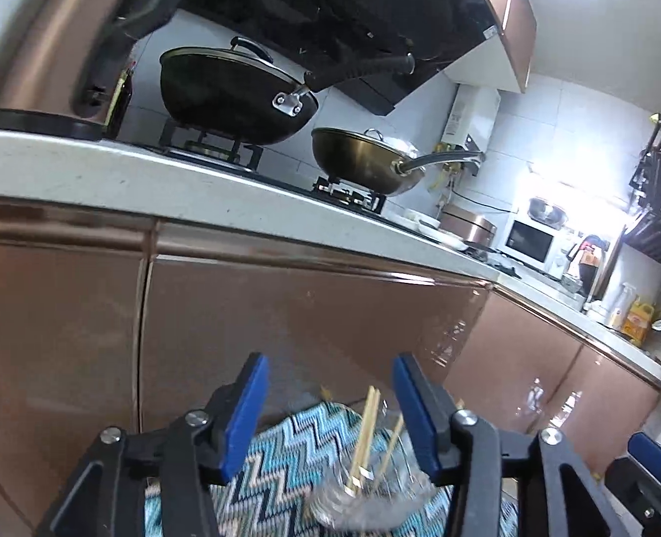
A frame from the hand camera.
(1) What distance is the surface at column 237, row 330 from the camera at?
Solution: 33.1 centimeters.
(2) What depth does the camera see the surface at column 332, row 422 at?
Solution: 48.8 centimeters.
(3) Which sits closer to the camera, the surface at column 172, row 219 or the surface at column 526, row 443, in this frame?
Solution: The surface at column 526, row 443.
